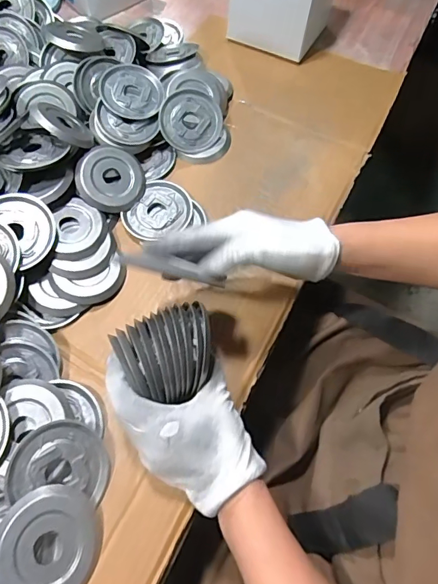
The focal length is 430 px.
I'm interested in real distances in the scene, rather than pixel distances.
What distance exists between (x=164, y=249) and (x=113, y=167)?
0.606 ft

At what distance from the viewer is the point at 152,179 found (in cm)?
54.0

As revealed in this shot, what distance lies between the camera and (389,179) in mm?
1416

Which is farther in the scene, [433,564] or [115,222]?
[115,222]

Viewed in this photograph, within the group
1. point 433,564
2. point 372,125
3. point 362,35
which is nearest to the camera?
point 433,564

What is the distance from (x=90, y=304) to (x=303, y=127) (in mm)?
385

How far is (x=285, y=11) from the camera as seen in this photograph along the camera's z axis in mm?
583

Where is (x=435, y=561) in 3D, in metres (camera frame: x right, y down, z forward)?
(0.115, 0.140, 0.271)

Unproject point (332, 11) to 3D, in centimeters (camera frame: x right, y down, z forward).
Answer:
(20.2, -49.8, 70.4)

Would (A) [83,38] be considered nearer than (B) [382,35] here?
Yes

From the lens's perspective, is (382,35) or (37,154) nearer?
(37,154)

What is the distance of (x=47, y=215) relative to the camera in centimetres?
46.1

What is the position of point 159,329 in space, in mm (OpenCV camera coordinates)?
(-57, 30, 408)

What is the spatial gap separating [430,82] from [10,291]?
1239mm

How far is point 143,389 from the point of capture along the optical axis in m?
0.378

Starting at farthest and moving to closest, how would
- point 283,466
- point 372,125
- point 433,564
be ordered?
point 372,125 → point 283,466 → point 433,564

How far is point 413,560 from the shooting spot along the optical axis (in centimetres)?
28.7

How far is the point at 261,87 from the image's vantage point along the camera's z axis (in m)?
0.630

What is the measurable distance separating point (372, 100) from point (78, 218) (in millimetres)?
458

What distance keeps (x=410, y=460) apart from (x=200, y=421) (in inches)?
6.18

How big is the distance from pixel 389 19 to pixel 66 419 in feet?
2.599

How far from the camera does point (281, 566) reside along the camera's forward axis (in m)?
0.354

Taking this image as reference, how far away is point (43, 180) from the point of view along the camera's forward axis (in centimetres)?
47.5
